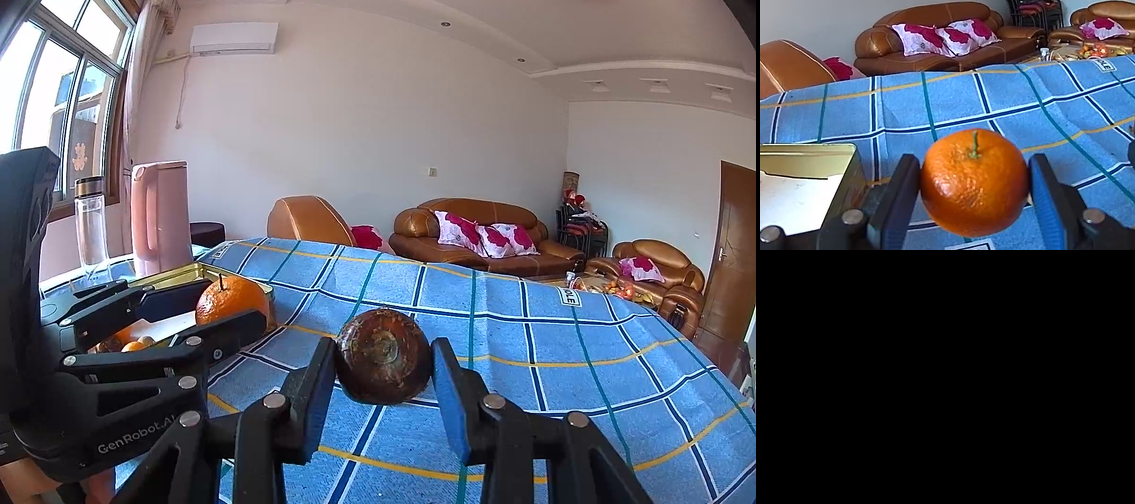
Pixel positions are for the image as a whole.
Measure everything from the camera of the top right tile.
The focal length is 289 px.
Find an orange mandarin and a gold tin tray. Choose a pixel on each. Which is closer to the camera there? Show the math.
Orange mandarin: at (974, 182), depth ≈ 10.1 cm
Gold tin tray: at (792, 153), depth ≈ 26.7 cm
Compare the depths: 10.1 < 26.7
Closer to the camera: orange mandarin
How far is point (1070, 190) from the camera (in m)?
0.09
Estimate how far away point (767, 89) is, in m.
1.08
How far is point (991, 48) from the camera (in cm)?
286.8
